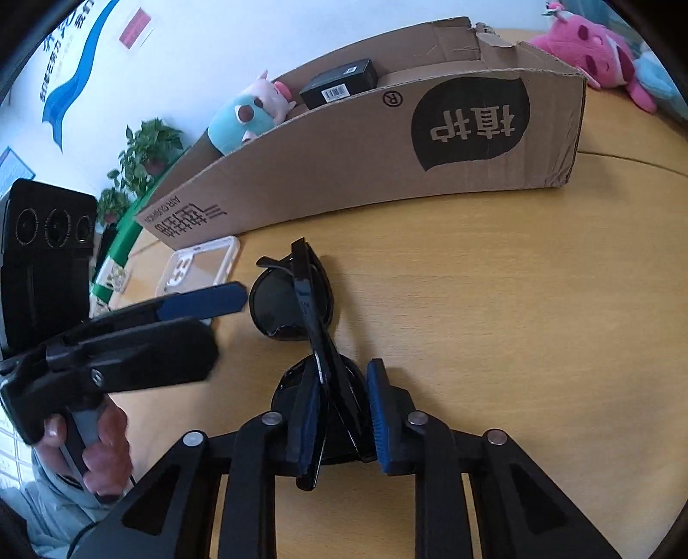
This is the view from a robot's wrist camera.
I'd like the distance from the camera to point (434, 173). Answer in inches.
Maybe 5.3 inches.

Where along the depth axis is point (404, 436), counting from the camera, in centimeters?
Point (404, 436) sits about 7.4 centimeters away.

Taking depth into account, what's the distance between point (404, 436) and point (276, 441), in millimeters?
roughly 40 millimeters

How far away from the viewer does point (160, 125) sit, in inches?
About 33.4 inches from the camera.

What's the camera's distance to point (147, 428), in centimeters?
Maybe 17.8 centimeters.

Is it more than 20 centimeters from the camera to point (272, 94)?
yes

